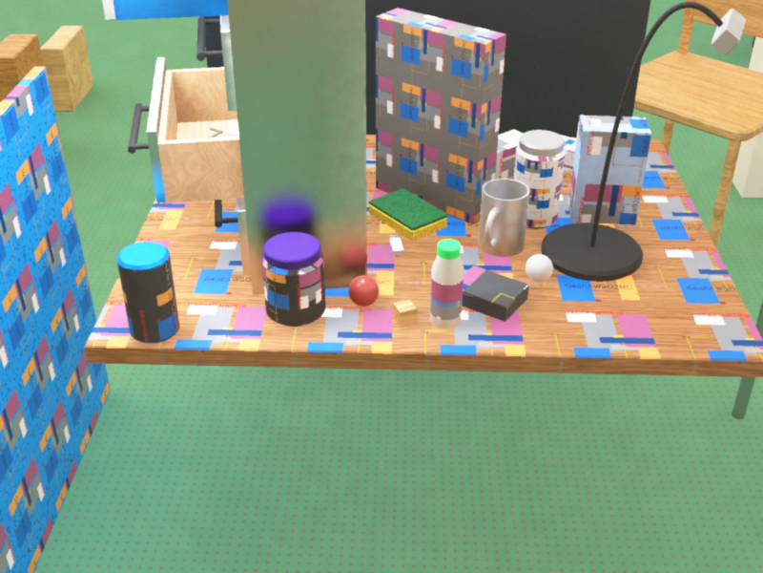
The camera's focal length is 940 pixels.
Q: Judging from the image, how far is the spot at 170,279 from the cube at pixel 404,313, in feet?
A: 1.0
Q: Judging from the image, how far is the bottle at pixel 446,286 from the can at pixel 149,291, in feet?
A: 1.3
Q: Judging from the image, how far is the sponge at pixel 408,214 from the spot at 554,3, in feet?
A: 2.3
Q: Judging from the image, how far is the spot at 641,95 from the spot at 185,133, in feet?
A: 4.8
